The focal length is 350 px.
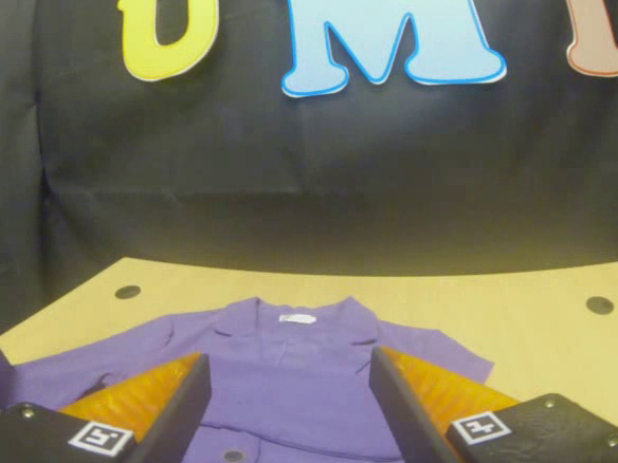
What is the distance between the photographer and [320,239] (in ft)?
1.998

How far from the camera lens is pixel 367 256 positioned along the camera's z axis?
59.9 cm

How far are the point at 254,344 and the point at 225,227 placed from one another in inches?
12.20

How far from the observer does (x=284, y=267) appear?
657mm

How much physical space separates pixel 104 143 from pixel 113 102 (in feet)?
0.392

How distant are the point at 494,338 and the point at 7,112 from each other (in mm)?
1370

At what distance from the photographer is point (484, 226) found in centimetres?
51.9

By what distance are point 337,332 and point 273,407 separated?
167 millimetres

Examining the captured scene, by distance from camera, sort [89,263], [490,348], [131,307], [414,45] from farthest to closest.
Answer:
[89,263] > [131,307] > [414,45] > [490,348]

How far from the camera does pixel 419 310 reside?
488 millimetres

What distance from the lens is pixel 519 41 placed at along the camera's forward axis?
1.199ft

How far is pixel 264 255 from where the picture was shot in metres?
0.658

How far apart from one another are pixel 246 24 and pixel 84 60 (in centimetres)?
48.1

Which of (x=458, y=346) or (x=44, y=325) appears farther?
(x=44, y=325)

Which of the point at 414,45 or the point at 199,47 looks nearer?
the point at 414,45

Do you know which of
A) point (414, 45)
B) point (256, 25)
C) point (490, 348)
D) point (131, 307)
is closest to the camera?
point (490, 348)

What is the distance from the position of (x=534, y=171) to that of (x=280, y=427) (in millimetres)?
530

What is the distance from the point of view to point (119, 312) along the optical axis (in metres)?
0.529

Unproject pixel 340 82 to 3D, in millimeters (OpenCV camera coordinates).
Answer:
(52, -258, 479)

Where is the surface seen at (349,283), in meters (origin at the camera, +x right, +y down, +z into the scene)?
(0.073, 0.106, 0.596)

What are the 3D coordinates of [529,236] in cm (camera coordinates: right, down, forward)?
(38.4, 1.8, 50.4)

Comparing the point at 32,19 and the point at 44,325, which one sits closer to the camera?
the point at 44,325

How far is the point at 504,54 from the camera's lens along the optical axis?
0.383 metres
